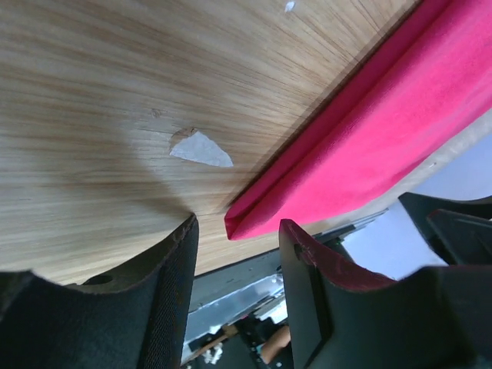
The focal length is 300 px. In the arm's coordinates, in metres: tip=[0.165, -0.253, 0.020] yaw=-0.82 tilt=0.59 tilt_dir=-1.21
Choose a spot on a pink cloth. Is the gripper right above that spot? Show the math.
Pink cloth: at (444, 96)
Where the gripper would land: (230, 209)
Offset right in the image ≈ 0.124 m
Offset up in the image ≈ 0.024 m
Image right, in the arm's axes = (cos(yaw), sin(yaw)) = (cos(-0.82), sin(-0.82)) = (0.682, -0.731)
Image up, in the arm's axes = (-sin(yaw), cos(yaw)) = (0.731, 0.682)
Move = offset right · image right + offset up · image up = 0.124 · (0.682, -0.731) + 0.024 · (0.731, 0.682) = (0.102, -0.074) m
Goal = tip + move = (0.165, -0.253) + (0.102, -0.074) = (0.267, -0.327) m
Distance to move = √(0.102² + (-0.074)²) = 0.126 m
Lined up (within 0.02 m)? 0.126 ≥ 0.02, so no
